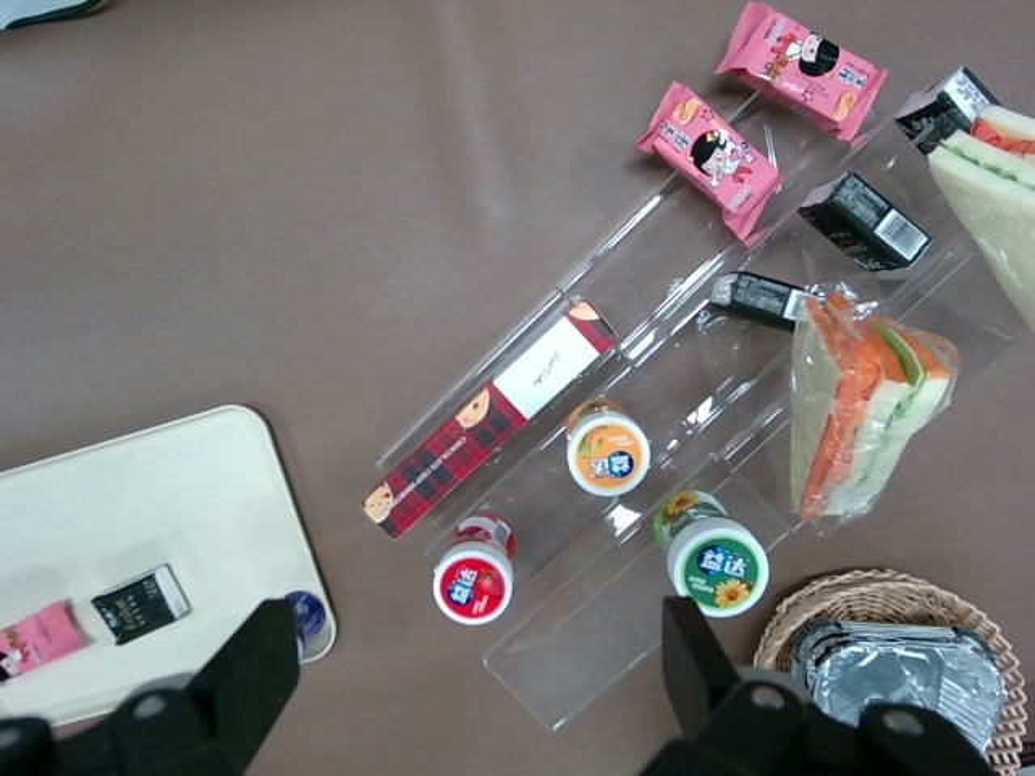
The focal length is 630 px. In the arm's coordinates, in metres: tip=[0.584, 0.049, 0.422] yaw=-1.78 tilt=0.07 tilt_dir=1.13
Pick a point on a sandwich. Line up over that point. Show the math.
Sandwich: pixel (1006, 193)
Going straight down, the gripper lands at: (544, 411)
Offset right in the picture ≈ 0.273 m
Offset up in the picture ≈ 0.137 m
Picture right, in the arm's axes = (cos(yaw), sin(yaw)) = (cos(-1.78), sin(-1.78)) = (-0.208, -0.978)
Picture up, in the arm's axes = (-sin(yaw), cos(yaw)) = (0.978, -0.208)
Move = offset right × picture right + offset up × picture up = 0.273 × (-0.208, -0.978) + 0.137 × (0.978, -0.208) = (0.077, -0.295) m
Target = tip + move = (0.584, 0.049) + (0.077, -0.295) = (0.661, -0.246) m
Distance to move = √(0.077² + (-0.295)²) = 0.305 m
Lined up to begin with (within 0.02 m)? 0.305 ≥ 0.02, so no
